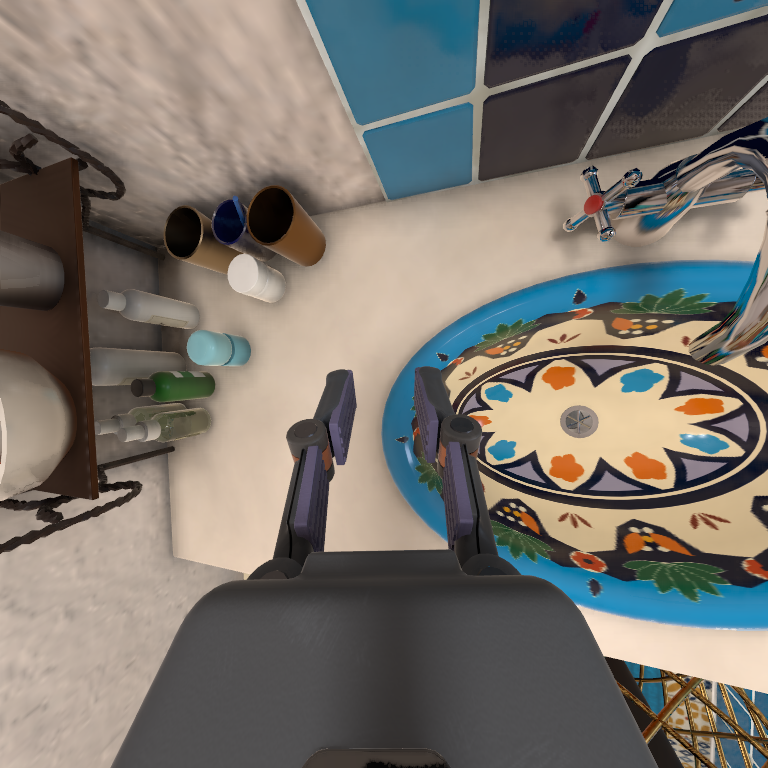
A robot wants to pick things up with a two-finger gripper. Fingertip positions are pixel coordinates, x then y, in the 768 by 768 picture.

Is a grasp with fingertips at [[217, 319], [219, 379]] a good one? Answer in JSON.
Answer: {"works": true}

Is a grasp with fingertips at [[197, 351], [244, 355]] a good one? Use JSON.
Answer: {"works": true}

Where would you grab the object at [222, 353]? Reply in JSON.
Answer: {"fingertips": [[218, 373], [221, 325]]}

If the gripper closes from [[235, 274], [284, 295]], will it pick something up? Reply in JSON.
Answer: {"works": true}

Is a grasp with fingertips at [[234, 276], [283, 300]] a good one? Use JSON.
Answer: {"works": true}

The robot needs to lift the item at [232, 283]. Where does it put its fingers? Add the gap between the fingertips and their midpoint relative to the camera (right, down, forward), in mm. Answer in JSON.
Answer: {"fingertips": [[253, 302], [270, 260]], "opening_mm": 58, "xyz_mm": [-162, -136, 358]}

